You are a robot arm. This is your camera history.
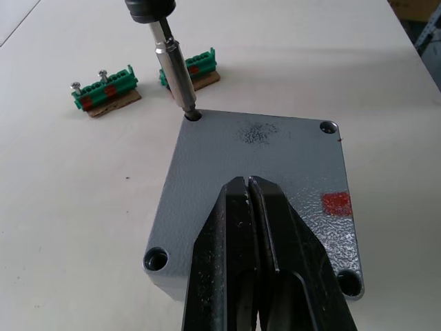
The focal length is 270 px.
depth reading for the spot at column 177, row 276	9 cm.
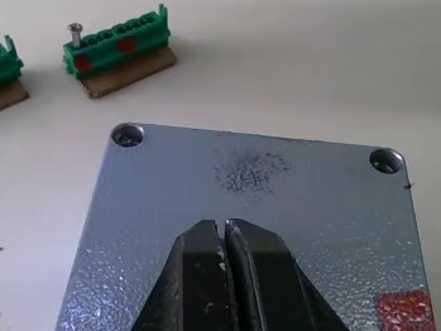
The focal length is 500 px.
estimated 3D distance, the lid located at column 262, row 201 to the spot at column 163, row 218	2 cm.
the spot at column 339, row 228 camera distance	11 cm.
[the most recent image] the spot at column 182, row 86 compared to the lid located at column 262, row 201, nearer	The lid located at column 262, row 201.
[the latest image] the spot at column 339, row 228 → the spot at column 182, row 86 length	12 cm.
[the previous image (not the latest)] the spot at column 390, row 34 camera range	26 cm.
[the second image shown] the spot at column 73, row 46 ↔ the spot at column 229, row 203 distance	13 cm.
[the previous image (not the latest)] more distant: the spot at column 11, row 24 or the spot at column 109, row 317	The spot at column 11, row 24.
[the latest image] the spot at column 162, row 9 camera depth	22 cm.
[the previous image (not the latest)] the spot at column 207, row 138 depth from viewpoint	12 cm.
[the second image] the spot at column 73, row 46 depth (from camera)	21 cm.
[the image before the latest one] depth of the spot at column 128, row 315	13 cm.
